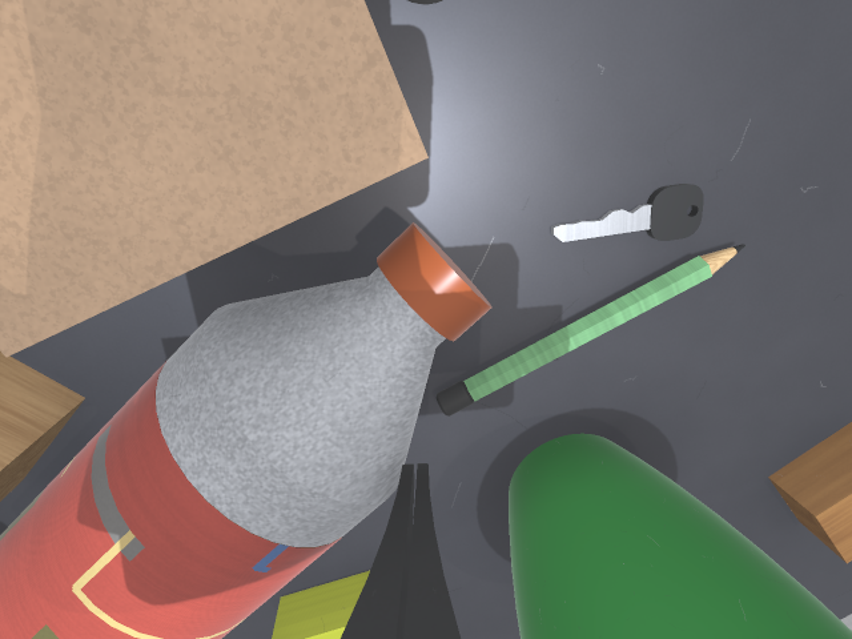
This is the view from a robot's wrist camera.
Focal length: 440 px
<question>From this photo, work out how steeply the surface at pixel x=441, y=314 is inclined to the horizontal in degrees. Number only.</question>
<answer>10</answer>
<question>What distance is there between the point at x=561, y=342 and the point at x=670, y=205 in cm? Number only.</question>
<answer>6</answer>
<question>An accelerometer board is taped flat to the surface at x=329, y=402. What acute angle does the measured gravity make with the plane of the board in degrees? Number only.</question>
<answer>57</answer>
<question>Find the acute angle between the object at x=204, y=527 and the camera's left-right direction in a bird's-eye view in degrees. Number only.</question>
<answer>43</answer>
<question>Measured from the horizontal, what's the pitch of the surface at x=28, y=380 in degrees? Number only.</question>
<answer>90</answer>
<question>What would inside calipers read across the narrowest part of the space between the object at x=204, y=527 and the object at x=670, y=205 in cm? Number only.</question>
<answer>4</answer>
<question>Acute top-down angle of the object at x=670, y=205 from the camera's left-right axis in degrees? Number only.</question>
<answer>7</answer>
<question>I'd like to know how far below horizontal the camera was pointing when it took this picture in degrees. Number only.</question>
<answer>68</answer>
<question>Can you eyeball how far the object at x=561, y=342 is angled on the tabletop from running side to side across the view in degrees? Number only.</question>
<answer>29</answer>
